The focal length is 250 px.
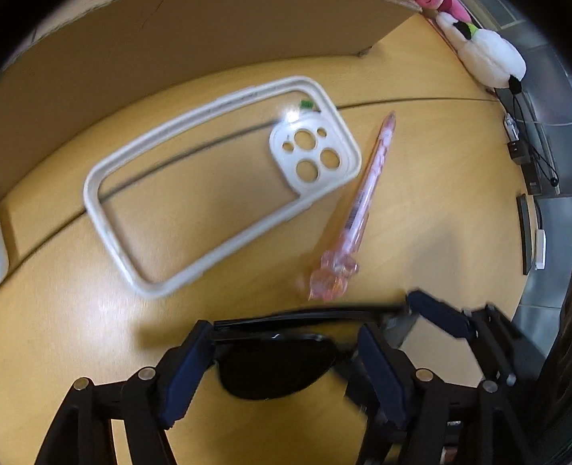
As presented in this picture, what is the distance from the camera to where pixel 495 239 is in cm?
24.1

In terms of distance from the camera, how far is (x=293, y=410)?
0.403ft

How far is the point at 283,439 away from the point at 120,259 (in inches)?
5.71

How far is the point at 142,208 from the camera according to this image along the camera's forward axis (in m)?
0.102

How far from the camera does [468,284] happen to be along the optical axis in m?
0.200

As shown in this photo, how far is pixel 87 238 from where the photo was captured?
0.295 feet

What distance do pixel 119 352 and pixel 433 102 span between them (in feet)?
1.093

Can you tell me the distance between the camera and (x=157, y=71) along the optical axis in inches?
3.66

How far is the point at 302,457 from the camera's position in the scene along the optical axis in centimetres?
12.1

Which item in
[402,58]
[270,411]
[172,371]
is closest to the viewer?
[172,371]

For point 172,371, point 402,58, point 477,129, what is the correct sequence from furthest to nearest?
point 477,129 > point 402,58 > point 172,371

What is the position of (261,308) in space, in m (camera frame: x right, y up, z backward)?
(-0.013, -0.038, -0.121)

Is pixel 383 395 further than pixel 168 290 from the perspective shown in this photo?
No

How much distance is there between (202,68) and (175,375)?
0.149m

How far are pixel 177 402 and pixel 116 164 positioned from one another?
0.109m

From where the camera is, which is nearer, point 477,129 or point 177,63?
point 177,63

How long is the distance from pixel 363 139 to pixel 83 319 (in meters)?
0.198

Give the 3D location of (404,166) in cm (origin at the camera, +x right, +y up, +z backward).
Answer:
(9.1, 5.2, -17.0)

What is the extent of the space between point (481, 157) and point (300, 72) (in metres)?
0.271

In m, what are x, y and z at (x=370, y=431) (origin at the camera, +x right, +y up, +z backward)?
(0.042, -0.095, -0.085)

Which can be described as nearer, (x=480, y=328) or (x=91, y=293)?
(x=91, y=293)

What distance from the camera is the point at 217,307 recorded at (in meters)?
0.112

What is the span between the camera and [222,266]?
0.115 m
